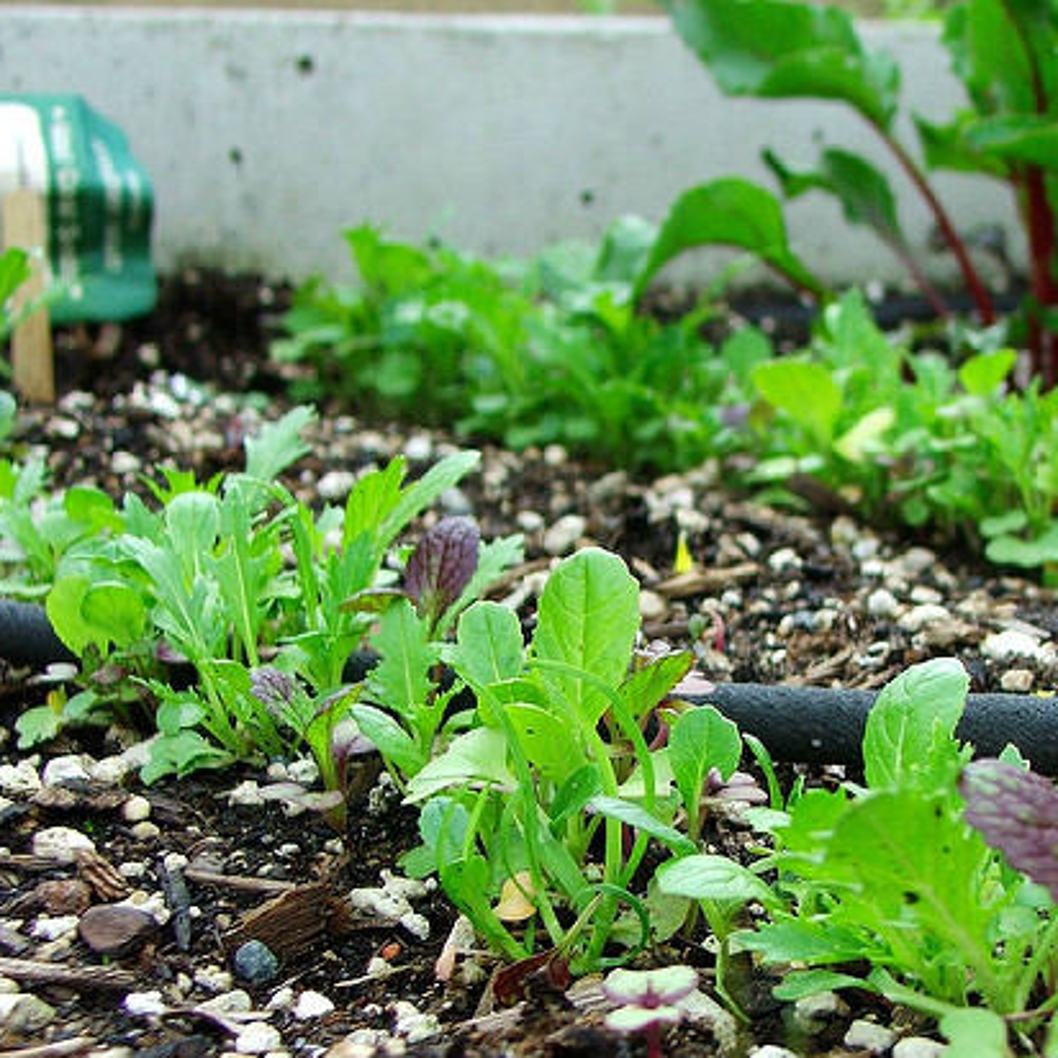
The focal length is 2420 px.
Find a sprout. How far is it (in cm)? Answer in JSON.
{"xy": [648, 1002], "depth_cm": 50.0}
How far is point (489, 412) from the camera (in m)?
0.88
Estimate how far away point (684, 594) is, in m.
0.74
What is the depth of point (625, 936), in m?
0.55
